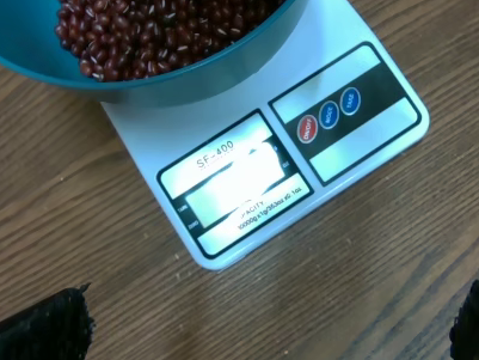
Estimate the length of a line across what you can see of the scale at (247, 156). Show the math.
Physical span: about 15.2 cm
Edges: (153, 193), (383, 48)
Span in pixels = sqrt((383 - 153)^2 + (193 - 48)^2) = 272 px
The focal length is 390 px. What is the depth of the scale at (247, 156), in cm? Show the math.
Depth = focal length * physical span / span in pixels = 390 * 15.2 / 272 = 21.8 cm
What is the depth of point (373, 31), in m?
0.24
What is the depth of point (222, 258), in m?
0.20
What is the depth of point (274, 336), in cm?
21.0
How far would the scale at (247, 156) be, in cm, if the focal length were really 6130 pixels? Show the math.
Depth = focal length * physical span / span in pixels = 6130 * 15.2 / 272 = 342.6 cm
